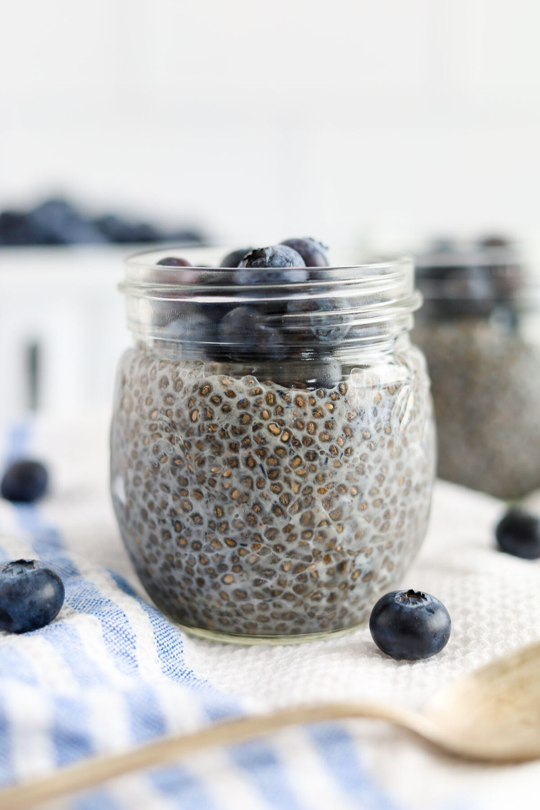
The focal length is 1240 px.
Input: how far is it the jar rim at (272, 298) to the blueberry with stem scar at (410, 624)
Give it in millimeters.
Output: 80
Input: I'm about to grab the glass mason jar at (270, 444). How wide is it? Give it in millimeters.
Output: 73
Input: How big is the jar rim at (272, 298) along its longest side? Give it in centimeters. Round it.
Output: 7
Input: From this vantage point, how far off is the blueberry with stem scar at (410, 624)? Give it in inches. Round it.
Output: 11
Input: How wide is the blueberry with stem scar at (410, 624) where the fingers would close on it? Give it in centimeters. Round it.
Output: 2
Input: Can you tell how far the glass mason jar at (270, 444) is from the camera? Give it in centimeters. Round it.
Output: 28
